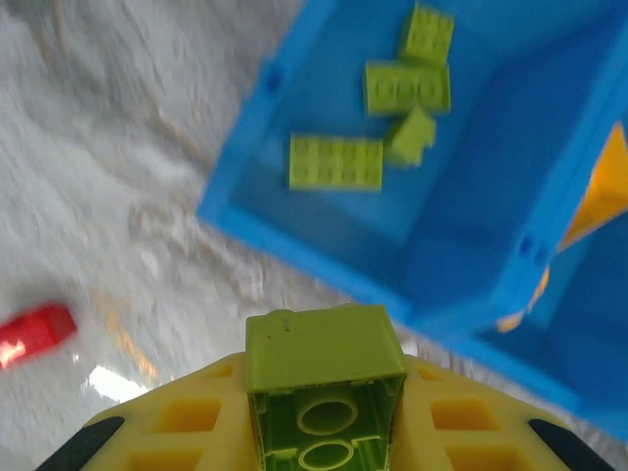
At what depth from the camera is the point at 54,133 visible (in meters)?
0.235

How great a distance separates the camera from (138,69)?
0.244 meters

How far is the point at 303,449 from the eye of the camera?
81 millimetres

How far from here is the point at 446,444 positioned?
56 mm

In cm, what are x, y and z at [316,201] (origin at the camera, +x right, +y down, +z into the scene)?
(-0.2, -2.4, 27.2)

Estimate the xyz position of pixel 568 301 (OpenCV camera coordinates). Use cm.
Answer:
(20.7, 5.4, 31.6)

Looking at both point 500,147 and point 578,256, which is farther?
point 578,256

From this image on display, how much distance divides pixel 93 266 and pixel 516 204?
9.96 inches

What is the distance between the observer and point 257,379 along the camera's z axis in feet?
0.230

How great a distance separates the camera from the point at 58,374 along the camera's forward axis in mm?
243

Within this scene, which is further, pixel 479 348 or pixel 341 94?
pixel 341 94

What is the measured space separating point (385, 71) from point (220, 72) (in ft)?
0.368

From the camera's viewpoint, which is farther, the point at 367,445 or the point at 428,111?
the point at 428,111

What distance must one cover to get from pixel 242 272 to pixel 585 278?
0.276m

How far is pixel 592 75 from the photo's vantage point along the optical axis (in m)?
0.197

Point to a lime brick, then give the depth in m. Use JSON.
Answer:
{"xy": [324, 378], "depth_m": 0.070}

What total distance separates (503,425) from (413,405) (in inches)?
0.57

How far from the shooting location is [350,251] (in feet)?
0.919
